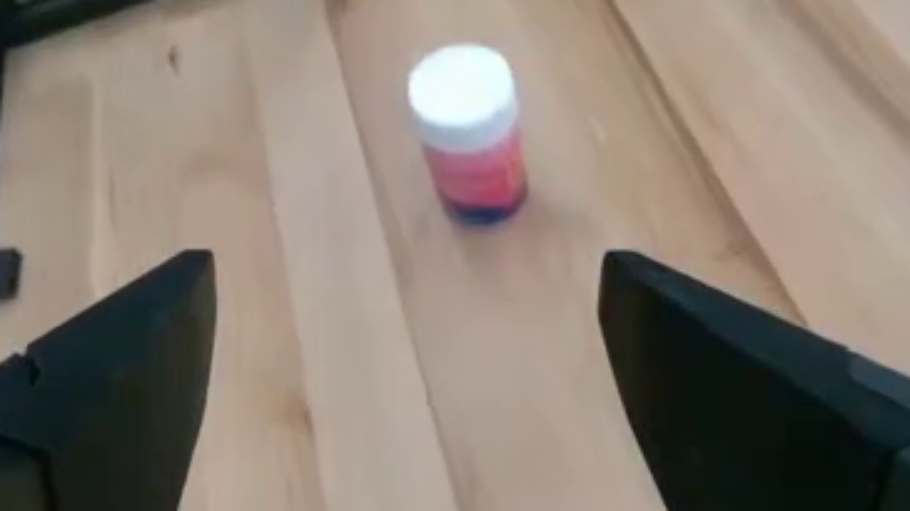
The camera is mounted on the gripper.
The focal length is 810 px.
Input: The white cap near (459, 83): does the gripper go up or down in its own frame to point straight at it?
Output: Down.
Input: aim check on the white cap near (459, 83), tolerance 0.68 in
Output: Nope.
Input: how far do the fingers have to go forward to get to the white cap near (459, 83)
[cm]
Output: About 18.7 cm.
